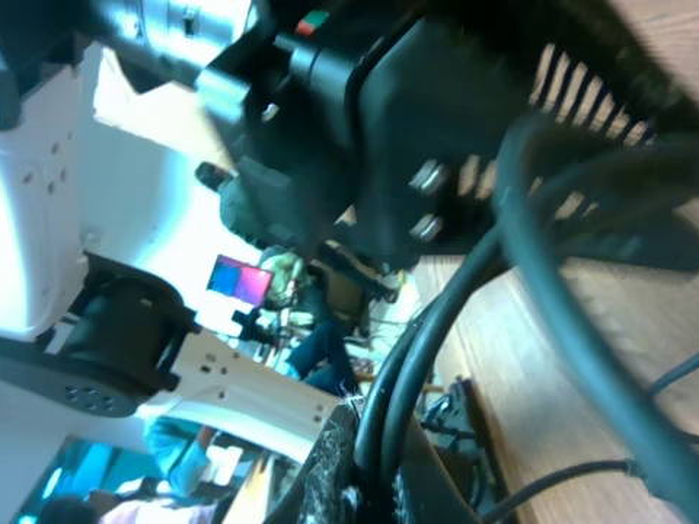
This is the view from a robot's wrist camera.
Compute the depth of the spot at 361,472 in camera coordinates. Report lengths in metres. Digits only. 0.069
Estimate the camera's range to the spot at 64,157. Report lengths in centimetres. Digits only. 23.6
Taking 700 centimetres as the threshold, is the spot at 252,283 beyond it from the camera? no
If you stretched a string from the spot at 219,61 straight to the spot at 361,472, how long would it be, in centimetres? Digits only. 7.8
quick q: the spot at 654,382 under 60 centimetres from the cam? yes
